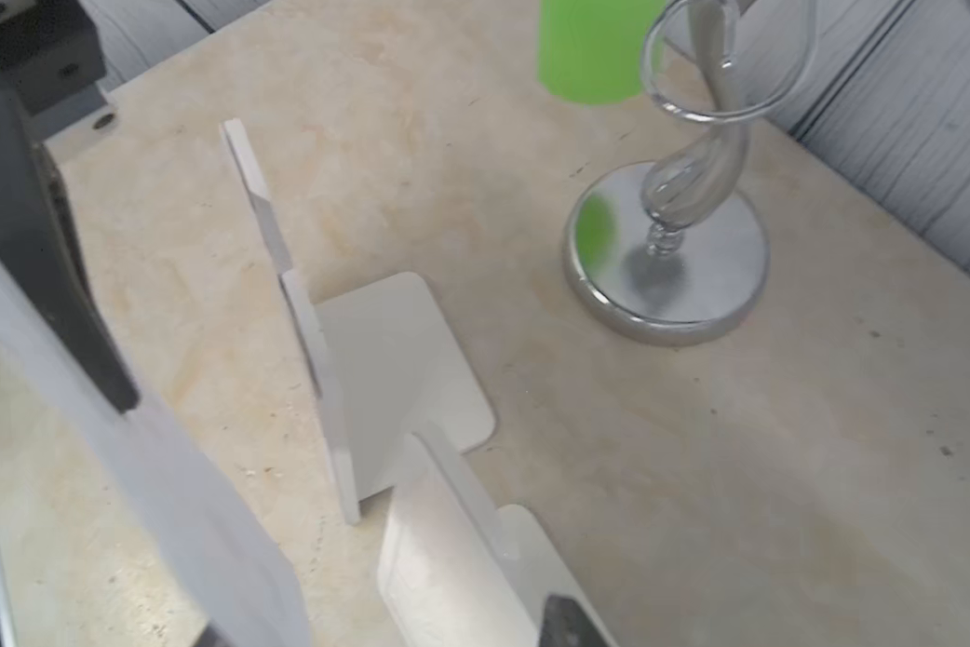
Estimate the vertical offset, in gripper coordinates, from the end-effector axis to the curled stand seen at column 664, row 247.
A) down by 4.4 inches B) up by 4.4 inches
A
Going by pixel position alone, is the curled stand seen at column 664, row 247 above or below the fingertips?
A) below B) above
B
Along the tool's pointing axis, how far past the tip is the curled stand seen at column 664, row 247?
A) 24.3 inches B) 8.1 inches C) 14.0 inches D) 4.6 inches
C
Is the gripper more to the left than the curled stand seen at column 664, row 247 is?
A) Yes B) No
A
